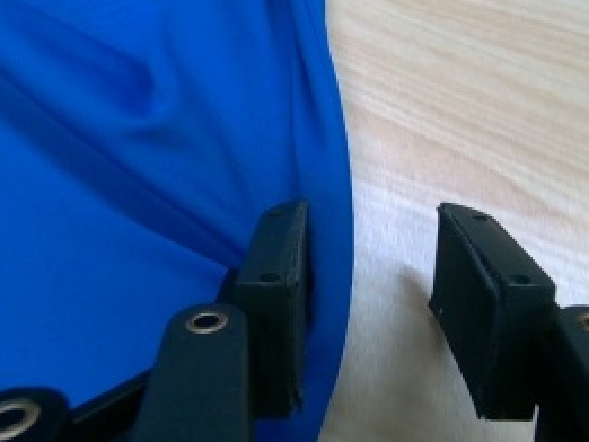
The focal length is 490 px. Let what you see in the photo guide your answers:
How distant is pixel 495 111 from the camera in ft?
0.449

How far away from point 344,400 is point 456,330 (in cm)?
3.4

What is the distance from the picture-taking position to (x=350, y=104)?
0.136 meters

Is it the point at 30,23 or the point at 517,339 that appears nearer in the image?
the point at 517,339

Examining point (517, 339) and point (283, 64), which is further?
point (283, 64)

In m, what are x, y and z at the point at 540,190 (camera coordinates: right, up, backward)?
(0.066, 0.008, -0.127)

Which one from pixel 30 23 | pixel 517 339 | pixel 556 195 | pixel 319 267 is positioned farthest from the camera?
pixel 30 23

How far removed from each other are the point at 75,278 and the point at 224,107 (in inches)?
2.09

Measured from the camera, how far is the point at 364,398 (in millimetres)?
109

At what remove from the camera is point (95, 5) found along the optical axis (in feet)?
0.510

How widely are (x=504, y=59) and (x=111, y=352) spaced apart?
134 millimetres

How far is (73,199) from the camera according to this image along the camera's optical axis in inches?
4.55

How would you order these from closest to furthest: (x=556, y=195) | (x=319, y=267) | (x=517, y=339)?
1. (x=517, y=339)
2. (x=319, y=267)
3. (x=556, y=195)

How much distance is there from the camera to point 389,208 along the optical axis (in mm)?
127

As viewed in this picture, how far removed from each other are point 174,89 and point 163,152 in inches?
0.79

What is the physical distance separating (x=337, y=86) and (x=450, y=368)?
77 mm

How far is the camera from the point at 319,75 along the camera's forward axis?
12.8cm

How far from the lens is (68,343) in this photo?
0.324 ft

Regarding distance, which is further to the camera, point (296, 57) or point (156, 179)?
point (296, 57)

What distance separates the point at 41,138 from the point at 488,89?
0.122 metres

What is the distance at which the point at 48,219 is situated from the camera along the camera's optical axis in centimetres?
11.2

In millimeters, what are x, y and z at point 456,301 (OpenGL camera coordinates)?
(28, -14, -84)

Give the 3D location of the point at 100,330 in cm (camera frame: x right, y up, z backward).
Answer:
(-3.8, -2.1, -10.0)
